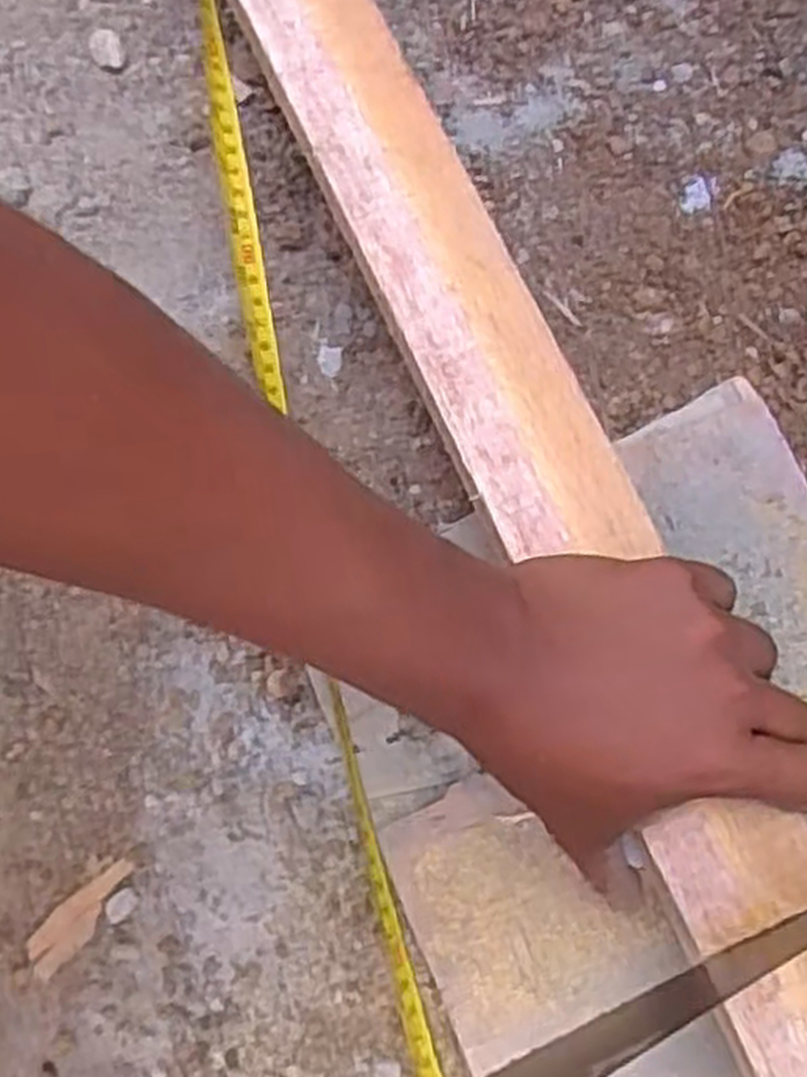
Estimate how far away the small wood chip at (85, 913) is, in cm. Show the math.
Edges: (132, 862), (30, 970)
Real size ≈ 6.5 cm
Size in the image = √((132 - 30)² + (970 - 862)²) = 149 px
Focal length ≈ 1020 px
Distance from the camera = focal length · real size / size in the image = 1020 · 6.5 / 149 = 44.5 cm
